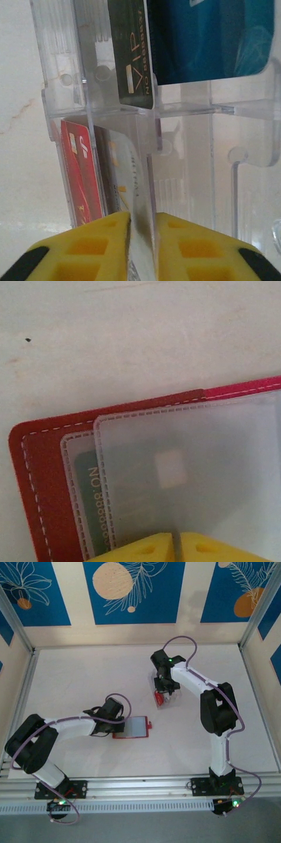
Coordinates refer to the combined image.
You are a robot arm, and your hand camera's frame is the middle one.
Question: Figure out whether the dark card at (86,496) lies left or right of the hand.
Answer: left

